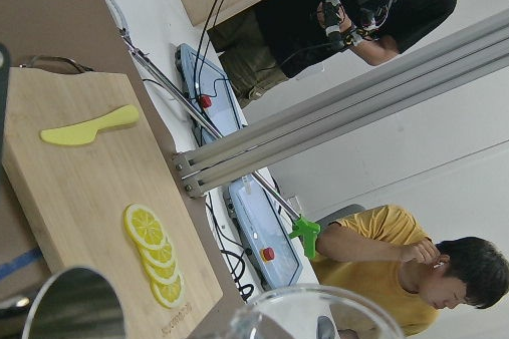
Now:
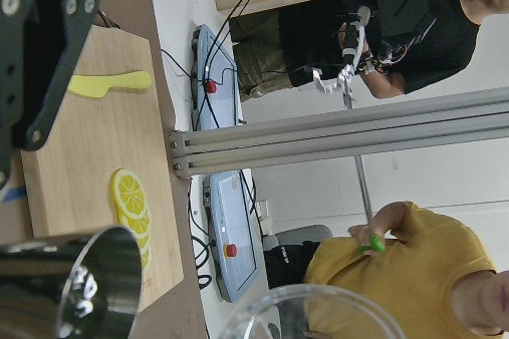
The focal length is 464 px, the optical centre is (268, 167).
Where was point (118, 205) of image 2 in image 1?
[136, 240]
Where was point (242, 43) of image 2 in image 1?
[227, 51]
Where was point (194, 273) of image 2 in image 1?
[233, 286]
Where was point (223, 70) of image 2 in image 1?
[214, 82]
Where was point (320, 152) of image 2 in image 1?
[322, 135]
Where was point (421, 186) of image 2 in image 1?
[443, 140]
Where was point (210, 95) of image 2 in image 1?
[207, 110]
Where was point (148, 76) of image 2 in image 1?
[134, 109]
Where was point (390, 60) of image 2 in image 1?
[374, 25]
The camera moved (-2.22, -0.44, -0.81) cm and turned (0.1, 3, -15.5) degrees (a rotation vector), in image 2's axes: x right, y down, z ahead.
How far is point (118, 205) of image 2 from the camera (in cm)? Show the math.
Match in image 1: (136, 240)
Lens distortion: small
With the camera's turn undone = (136, 240) rotated by (-0.1, -3, 15.5) degrees = (94, 200)
Disparity in x = 94 − 118 = -24 px
Pixels from centre = 94 − 268 = -174 px
Depth = (focal length × move right − pixels from centre × move ahead) ÷ disparity = (464 × (-2.22) − (-174) × (-0.81)) ÷ (-24) = (-1030.08 − 140.94) ÷ (-24) = -1171.02 ÷ (-24) = 48.8 cm
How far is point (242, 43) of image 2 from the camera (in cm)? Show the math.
Match in image 1: (227, 51)
Lens distortion: small
With the camera's turn undone = (227, 51) rotated by (-0.1, -3, 15.5) degrees = (235, 41)
Disparity in x = 235 − 242 = -7 px, too small to triangulate
Depth by eye ≈ 162.7 cm
